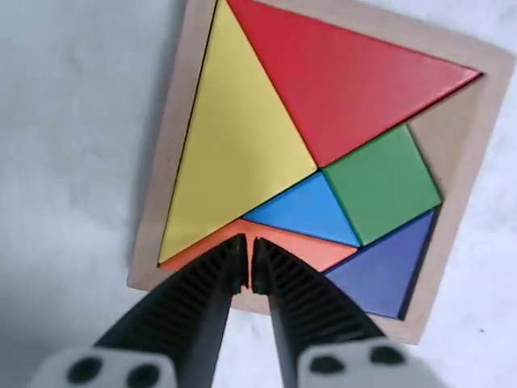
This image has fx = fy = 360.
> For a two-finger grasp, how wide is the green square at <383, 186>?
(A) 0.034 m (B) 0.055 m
A
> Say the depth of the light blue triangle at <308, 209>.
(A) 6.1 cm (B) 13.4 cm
B
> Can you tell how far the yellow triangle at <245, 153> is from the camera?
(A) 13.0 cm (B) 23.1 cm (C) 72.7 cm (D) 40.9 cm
A
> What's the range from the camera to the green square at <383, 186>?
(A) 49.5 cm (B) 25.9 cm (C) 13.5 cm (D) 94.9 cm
C
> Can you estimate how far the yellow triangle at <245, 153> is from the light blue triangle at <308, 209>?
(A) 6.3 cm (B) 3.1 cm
B
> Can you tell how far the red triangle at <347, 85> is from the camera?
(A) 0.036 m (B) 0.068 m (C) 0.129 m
C
